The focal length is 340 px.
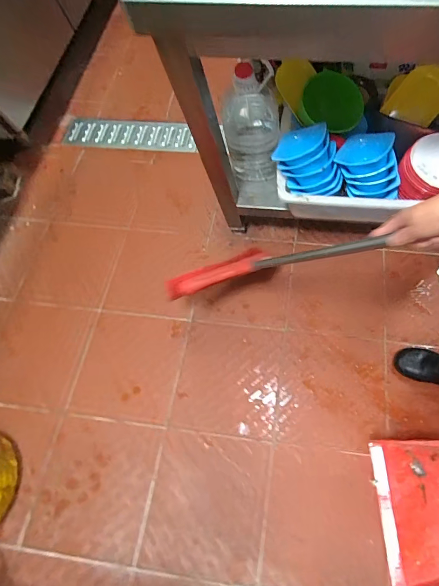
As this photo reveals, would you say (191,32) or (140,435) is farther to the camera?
(140,435)

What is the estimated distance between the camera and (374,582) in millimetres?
796

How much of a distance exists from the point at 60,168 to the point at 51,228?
22.0cm

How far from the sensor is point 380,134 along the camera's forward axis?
2.330 ft

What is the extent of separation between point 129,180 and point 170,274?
0.396m

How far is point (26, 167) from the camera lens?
1.221 meters

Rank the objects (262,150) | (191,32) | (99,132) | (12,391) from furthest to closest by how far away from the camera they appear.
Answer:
1. (99,132)
2. (12,391)
3. (262,150)
4. (191,32)

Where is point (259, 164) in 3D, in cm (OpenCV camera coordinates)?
(11.7, -35.8, 89.2)

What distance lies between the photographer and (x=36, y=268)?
1.171 m

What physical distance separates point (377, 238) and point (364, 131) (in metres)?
0.396

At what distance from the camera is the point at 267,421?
0.952 m

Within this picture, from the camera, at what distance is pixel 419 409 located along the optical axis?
87.4 cm

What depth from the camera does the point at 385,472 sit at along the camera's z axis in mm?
755

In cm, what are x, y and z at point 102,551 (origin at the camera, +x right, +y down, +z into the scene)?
(-23.9, 56.1, 92.4)

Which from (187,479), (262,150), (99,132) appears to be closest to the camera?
(262,150)

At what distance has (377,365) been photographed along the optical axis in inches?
36.52

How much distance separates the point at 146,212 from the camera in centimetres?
120.1

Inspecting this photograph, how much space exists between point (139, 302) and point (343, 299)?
2.027 ft

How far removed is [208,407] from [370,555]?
49.6 centimetres

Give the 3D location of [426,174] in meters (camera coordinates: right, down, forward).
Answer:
(0.459, -0.263, 0.658)

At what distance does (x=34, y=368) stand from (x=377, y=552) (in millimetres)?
977

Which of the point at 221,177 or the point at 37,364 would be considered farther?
the point at 37,364

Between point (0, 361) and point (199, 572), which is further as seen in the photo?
point (0, 361)
